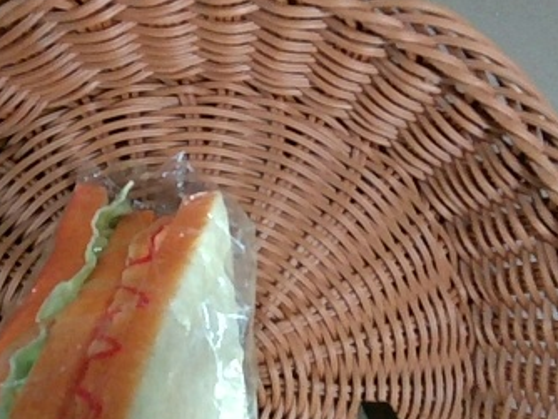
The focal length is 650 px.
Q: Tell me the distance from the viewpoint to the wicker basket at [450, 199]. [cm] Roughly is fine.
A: 24cm
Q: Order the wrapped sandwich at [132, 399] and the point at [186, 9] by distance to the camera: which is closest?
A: the wrapped sandwich at [132, 399]
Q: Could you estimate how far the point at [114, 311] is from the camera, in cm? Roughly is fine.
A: 16cm
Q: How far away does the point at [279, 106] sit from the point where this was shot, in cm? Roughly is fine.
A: 23cm
